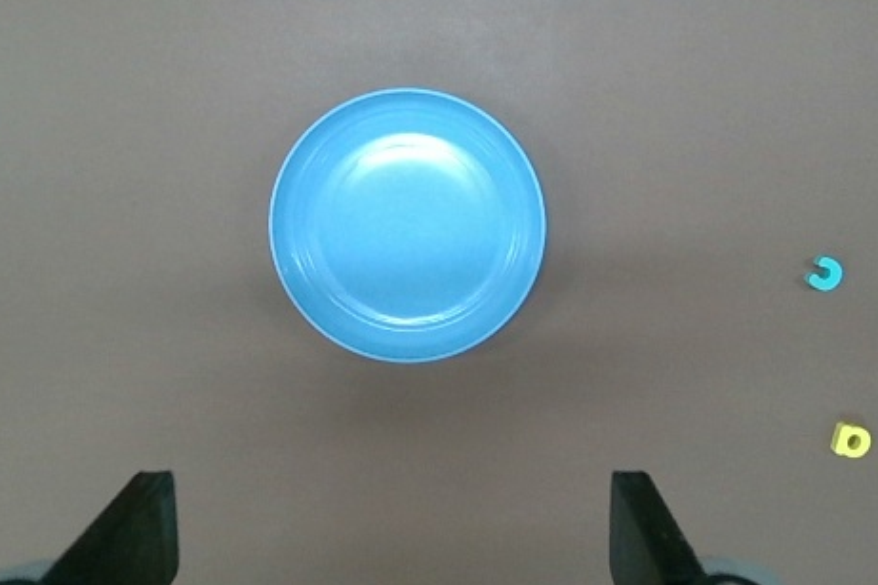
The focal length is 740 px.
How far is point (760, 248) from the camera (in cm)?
55.1
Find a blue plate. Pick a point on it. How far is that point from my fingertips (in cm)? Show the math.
Where the fingertips would meet: pixel (395, 487), depth ≈ 16.4 cm
Blue plate: pixel (408, 227), depth ≈ 54.7 cm
Ahead = object depth − fingertip depth = 54.7 − 16.4 = 38.3 cm
Right of the fingertips ≈ -1.4 cm
Down from the fingertips ≈ -4.8 cm
Straight-line distance = √(ahead² + right² + down²) = √(38.3² + (-1.4)² + (-4.8)²) = 38.6 cm
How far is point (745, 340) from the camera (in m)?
0.558
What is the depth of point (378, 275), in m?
0.550
